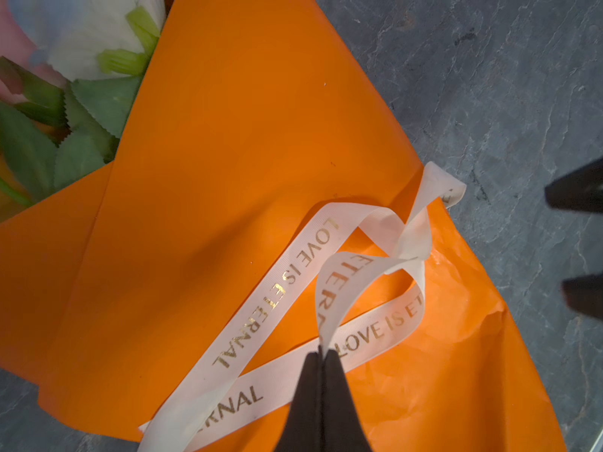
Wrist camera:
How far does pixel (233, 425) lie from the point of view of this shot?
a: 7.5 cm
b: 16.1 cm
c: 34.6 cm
b
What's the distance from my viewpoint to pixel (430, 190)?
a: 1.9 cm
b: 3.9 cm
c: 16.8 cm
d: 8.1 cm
c
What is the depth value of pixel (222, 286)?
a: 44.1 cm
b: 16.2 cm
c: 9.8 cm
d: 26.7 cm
b
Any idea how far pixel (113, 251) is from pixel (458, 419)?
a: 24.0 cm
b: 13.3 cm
a
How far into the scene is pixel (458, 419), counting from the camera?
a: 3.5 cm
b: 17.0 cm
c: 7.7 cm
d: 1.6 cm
b
